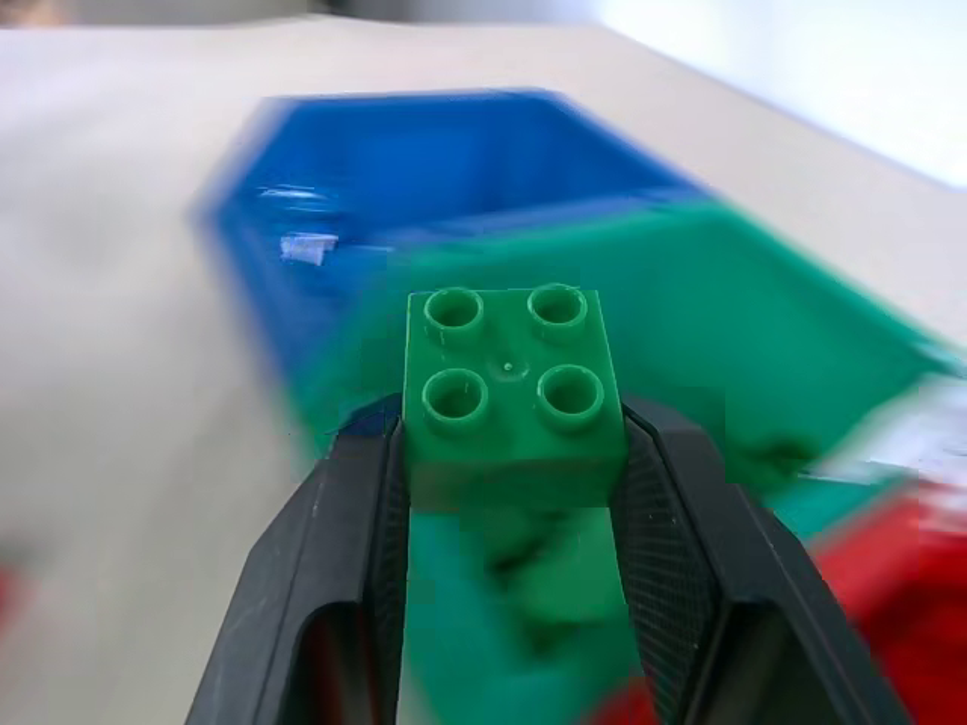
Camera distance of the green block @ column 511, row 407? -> 87 millimetres
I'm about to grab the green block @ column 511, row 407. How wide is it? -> 31 millimetres
